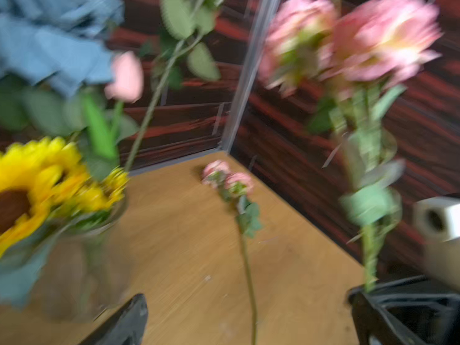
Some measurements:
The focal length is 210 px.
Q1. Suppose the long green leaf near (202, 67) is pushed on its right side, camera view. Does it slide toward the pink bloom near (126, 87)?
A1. Yes

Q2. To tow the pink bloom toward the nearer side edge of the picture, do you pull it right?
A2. No

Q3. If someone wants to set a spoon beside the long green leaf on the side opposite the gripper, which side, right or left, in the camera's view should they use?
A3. Left

